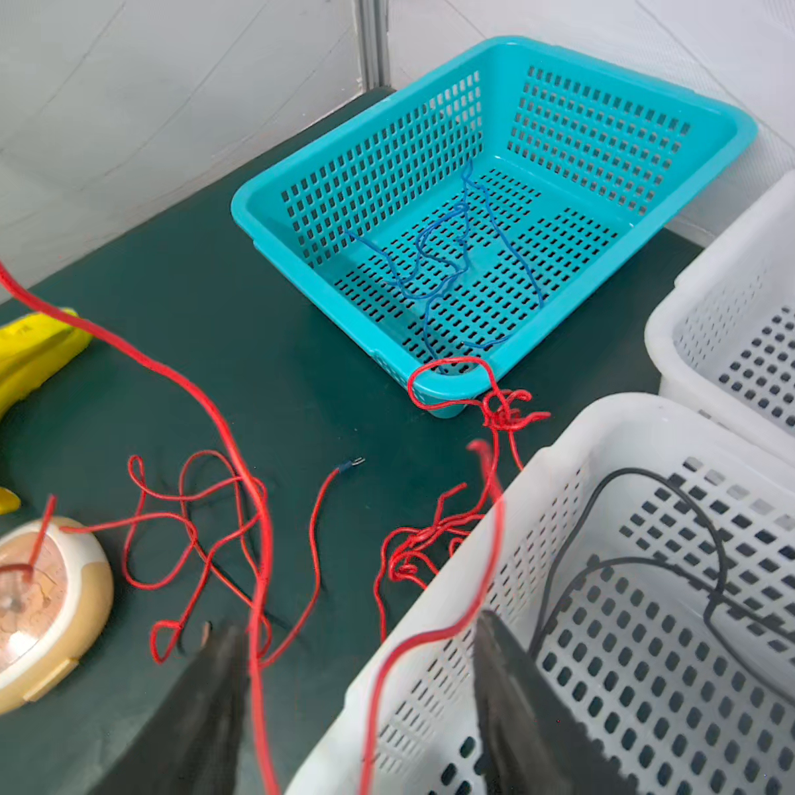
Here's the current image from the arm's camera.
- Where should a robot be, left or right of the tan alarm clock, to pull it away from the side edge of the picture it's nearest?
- Right.
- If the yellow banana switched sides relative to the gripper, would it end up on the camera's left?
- No.
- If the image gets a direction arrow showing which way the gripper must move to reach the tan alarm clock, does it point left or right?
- Left.
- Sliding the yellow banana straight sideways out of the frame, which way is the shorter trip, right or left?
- Left.
